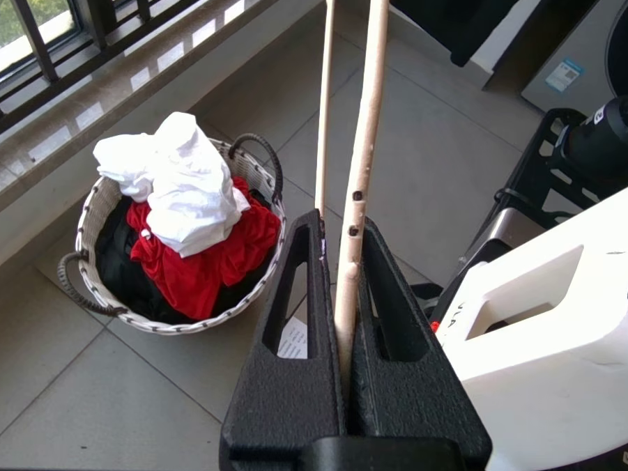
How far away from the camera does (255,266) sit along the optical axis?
0.84 meters

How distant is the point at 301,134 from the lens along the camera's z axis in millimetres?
1433

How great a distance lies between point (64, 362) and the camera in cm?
100.8

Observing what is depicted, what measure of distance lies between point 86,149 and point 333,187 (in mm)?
690

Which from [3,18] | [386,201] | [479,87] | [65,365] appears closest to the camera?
[3,18]

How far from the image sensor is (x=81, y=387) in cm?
99.2

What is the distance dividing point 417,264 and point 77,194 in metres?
0.93

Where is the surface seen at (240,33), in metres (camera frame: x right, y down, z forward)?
(-0.211, -0.575, 1.285)

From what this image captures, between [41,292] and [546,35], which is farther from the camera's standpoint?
[546,35]

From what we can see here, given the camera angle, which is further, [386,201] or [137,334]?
[386,201]

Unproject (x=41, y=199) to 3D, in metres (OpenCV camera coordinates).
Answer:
(-0.612, -0.081, 0.988)

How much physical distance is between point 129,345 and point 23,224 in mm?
369

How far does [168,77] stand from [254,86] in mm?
423

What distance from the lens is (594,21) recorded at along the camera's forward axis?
4.461 feet

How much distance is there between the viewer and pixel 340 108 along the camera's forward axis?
1.51 meters

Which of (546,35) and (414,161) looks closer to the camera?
(414,161)

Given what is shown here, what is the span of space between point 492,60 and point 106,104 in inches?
50.22

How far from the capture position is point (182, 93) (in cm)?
122.8

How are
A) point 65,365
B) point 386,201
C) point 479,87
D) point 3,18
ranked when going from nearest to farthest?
1. point 3,18
2. point 65,365
3. point 386,201
4. point 479,87

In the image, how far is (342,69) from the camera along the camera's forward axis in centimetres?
158.7

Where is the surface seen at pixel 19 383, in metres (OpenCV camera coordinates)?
(-0.658, 0.331, 0.970)

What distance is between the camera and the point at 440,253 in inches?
53.25

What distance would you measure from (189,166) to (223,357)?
1.756ft
